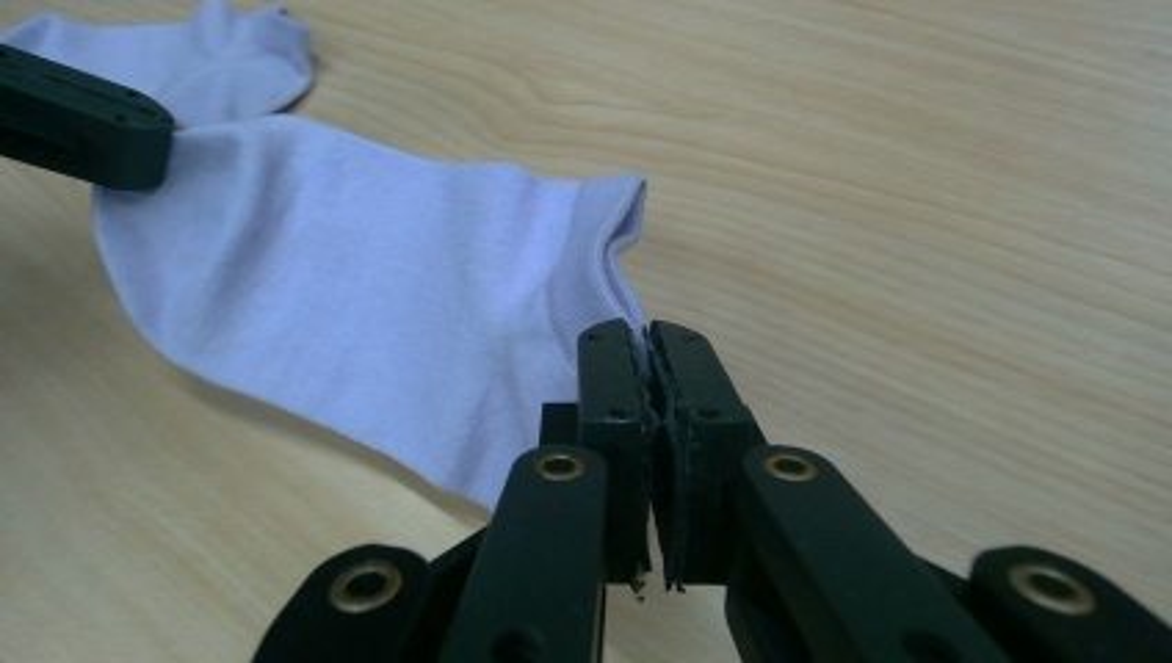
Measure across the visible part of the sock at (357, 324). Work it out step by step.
Physical span ≈ 8.7 cm
Endpoints: (339, 429), (388, 149)
Apparent span = sqrt((388 - 339)^2 + (429 - 149)^2) = 284 px
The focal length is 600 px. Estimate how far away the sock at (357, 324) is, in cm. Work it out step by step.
Depth = focal length * physical span / apparent span = 600 * 8.7 / 284 = 18.4 cm
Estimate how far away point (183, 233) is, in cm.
18.1
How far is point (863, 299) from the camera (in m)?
0.175
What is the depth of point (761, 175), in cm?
20.5
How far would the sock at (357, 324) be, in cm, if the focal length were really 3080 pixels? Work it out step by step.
Depth = focal length * physical span / apparent span = 3080 * 8.7 / 284 = 94.4 cm
